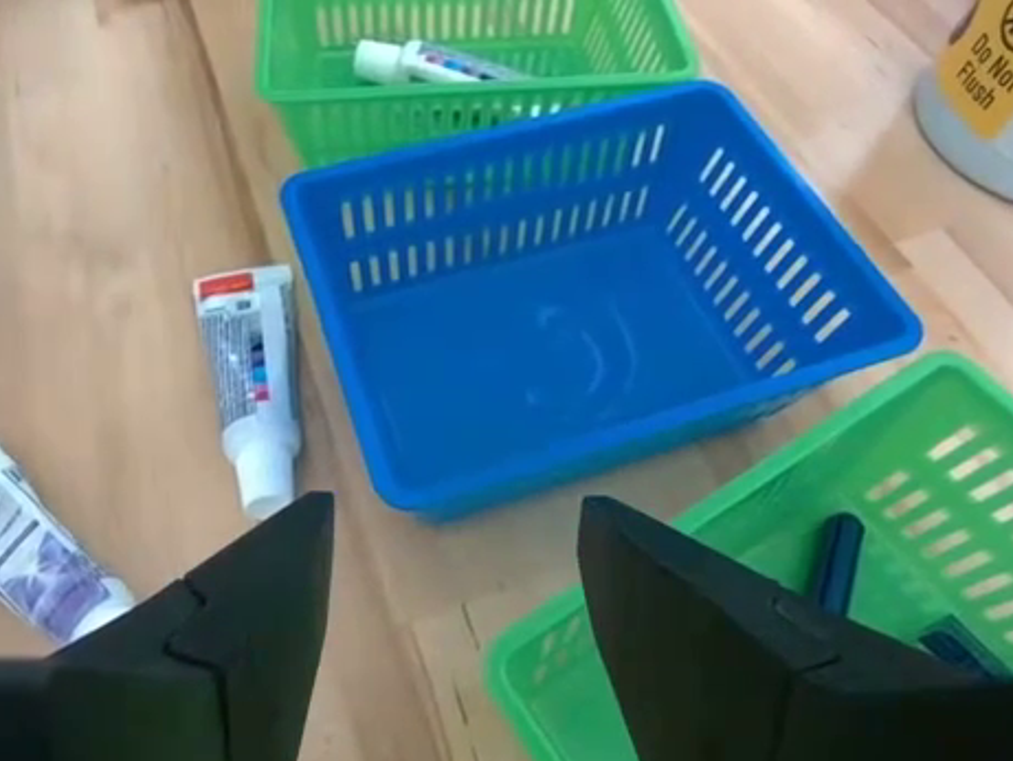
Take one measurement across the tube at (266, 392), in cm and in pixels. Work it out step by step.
True span ≈ 2.5 cm
Edges: (217, 398), (296, 390)
Span in the image = √((296 − 217)² + (398 − 390)²) = 79 px
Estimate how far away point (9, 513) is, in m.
0.213
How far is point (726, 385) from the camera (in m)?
0.243
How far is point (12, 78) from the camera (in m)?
0.331
